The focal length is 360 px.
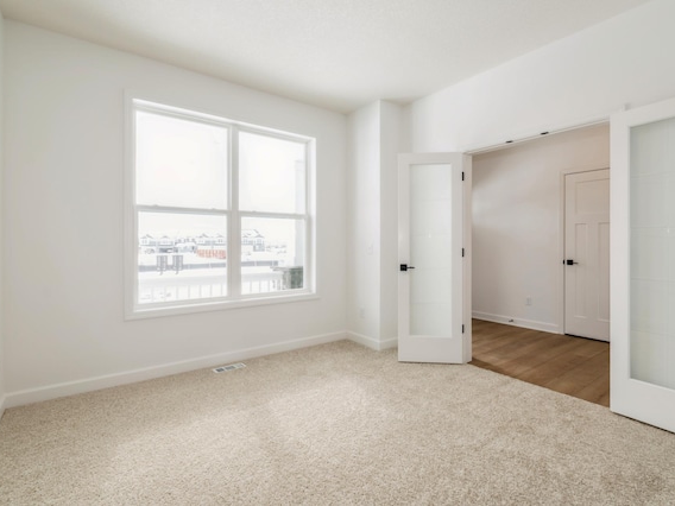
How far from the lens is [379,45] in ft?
9.92

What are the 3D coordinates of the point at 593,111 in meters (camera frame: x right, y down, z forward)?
(1.98, -1.09, 2.71)

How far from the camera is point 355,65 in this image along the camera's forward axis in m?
3.36

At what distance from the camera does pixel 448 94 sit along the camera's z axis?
385 cm

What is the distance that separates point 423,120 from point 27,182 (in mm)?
3758

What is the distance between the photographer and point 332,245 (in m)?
4.52

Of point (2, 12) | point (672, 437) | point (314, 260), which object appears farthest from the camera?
point (314, 260)

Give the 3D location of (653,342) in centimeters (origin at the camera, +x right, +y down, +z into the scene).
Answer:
(217, 62, 241)

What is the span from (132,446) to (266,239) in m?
2.42

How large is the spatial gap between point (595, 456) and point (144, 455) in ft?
8.46

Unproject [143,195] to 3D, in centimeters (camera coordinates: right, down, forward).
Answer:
(-180, -53, 337)

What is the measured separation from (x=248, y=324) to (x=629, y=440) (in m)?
3.27

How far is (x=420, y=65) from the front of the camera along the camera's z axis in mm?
3371

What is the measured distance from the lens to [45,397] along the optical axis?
2845 mm

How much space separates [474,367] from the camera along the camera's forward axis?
137 inches

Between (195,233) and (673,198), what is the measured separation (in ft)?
12.7

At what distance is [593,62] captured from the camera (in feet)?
8.90

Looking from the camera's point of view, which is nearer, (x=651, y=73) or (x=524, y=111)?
(x=651, y=73)

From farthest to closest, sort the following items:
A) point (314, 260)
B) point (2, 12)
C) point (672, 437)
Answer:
point (314, 260), point (2, 12), point (672, 437)

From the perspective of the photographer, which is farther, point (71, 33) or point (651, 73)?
point (71, 33)

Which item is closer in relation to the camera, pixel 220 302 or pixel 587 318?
pixel 220 302

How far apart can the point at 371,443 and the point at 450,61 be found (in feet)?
10.6

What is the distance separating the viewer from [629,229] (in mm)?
2440
